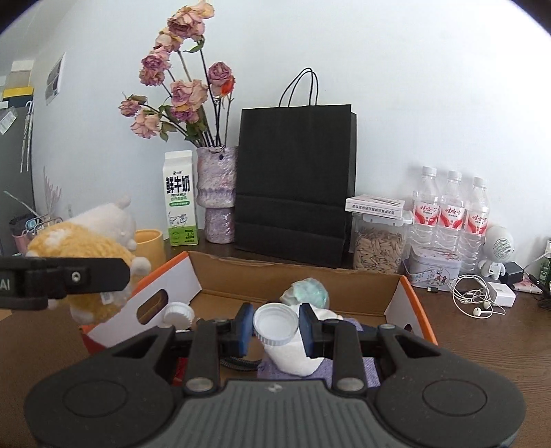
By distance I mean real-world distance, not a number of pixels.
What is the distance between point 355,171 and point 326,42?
0.34 metres

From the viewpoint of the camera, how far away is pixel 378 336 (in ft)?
0.28

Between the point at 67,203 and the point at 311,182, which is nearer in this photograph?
the point at 311,182

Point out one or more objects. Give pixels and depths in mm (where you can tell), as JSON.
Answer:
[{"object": "red cardboard box", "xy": [293, 276], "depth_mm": 356}, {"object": "white bottle cap", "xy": [276, 319]}, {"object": "white cloth", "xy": [296, 362], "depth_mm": 194}]

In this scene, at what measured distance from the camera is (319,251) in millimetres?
521

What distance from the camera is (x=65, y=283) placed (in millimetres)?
83

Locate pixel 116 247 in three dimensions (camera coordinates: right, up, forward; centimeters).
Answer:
(-9.7, 0.1, 13.4)

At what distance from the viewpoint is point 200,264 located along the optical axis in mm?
388

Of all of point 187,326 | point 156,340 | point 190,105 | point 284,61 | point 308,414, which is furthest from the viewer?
point 284,61

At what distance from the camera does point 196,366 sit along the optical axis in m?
0.06

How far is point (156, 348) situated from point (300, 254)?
0.48 m

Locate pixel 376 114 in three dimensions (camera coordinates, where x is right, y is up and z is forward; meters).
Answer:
(0.225, 0.301, 0.485)

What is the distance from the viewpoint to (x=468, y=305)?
14.08 inches

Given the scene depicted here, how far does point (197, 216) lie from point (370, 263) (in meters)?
0.45

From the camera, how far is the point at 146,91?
71.9 cm

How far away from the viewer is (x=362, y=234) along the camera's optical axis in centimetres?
47.9

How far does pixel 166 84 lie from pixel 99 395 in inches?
35.52

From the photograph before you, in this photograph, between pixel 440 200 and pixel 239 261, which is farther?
pixel 440 200
